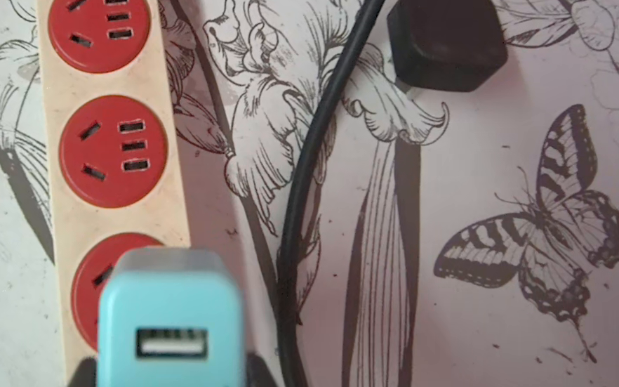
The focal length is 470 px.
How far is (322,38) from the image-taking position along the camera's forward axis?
212 mm

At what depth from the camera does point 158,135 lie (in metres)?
0.155

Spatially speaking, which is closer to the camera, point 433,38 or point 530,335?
point 433,38

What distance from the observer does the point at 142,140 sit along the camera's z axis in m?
0.153

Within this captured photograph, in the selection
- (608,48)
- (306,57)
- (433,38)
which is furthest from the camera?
(608,48)

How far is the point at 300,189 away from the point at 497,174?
0.287ft

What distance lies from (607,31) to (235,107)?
177 mm

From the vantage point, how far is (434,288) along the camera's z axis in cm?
21.8

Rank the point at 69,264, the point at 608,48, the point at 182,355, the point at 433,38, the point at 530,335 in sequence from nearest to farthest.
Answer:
the point at 182,355, the point at 69,264, the point at 433,38, the point at 530,335, the point at 608,48

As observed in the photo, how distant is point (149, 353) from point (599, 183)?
222mm

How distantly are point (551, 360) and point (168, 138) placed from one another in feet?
0.562

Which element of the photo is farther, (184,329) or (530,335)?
(530,335)

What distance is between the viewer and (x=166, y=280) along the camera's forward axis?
81 mm

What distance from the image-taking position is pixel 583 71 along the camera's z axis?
0.251 m

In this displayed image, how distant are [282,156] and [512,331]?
109mm

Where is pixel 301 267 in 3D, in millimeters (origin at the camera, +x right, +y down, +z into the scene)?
(-6, 26, 199)

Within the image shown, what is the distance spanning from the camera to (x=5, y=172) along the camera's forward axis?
16.3 centimetres

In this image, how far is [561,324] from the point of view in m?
0.234

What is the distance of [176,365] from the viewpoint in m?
0.082

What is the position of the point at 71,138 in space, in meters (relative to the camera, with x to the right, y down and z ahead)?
(-0.080, -0.016, 0.146)

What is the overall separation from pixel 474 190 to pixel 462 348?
5.8cm

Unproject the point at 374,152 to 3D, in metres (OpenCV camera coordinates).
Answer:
(0.024, -0.017, 0.215)

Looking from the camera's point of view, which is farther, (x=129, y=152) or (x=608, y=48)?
(x=608, y=48)
